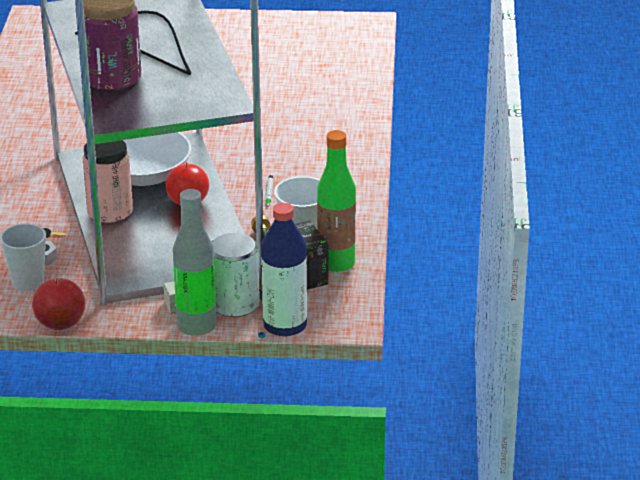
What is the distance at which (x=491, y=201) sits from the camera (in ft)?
11.59

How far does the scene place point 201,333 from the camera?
2.90 m

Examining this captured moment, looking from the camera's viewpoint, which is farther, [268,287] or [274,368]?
[274,368]

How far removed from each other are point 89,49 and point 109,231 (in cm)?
35.5

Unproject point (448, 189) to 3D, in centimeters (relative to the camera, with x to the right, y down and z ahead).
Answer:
(31.3, -12.3, 471.6)

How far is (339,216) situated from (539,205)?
1749 millimetres

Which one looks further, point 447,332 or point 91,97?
point 447,332

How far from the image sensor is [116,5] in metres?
2.85

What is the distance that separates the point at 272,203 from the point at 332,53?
1.747 ft

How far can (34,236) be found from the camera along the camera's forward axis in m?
3.00

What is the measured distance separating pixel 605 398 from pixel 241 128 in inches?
43.28

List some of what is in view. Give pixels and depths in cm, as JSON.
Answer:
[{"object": "can", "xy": [236, 274], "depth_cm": 288.6}]

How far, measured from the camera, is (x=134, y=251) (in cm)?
305.8

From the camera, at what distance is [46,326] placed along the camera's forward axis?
9.479 ft

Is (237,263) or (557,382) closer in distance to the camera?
(237,263)

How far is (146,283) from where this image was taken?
2.98m

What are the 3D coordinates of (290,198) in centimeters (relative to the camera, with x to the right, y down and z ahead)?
(-4.8, -6.7, 313.4)

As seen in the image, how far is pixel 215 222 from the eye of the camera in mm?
3126
